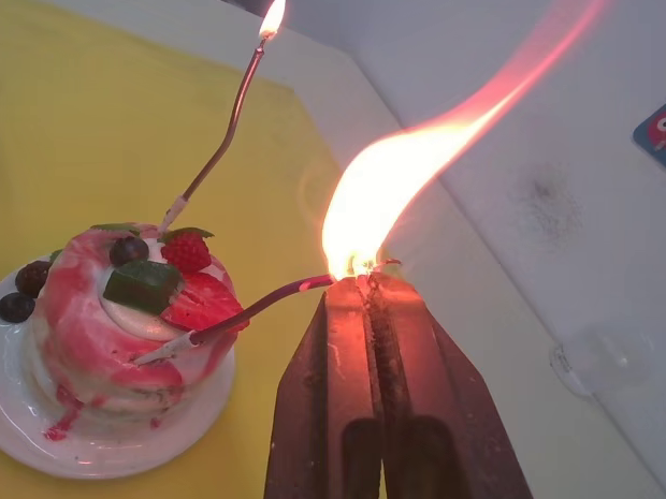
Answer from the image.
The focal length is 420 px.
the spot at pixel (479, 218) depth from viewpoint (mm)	656
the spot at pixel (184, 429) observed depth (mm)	205
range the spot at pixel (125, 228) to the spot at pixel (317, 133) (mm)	364
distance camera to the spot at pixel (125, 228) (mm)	184
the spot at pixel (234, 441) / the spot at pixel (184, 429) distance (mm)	34
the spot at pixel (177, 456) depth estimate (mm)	207
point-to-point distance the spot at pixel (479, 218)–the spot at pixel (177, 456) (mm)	565
